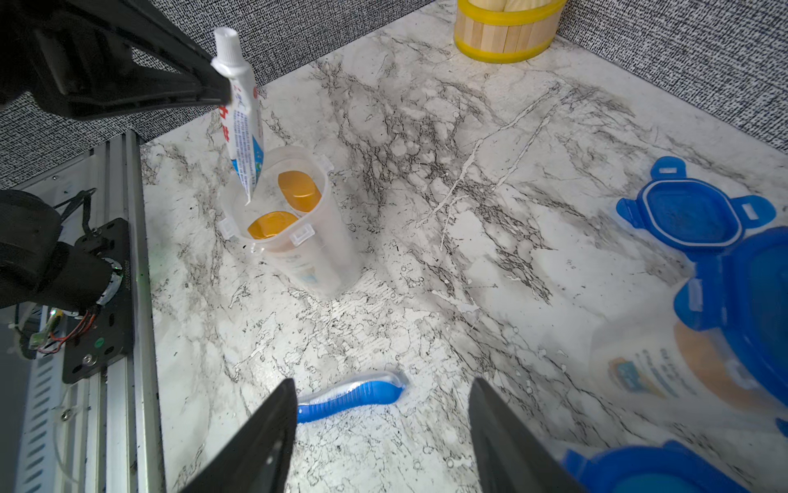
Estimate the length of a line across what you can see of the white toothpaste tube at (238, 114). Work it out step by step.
True span ≈ 2.2 cm
Edge pixels: (221, 117), (259, 111)
Span in the image = √((259 − 221)² + (117 − 111)²) = 38 px
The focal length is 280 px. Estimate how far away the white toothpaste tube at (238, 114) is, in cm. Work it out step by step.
Distance = focal length × true span / span in the image = 280 × 2.2 / 38 = 16.2 cm
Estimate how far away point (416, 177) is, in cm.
37.3
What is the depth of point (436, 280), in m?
0.30
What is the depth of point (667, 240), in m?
0.28
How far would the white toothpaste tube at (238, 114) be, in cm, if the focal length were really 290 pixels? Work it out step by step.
Distance = focal length × true span / span in the image = 290 × 2.2 / 38 = 16.8 cm
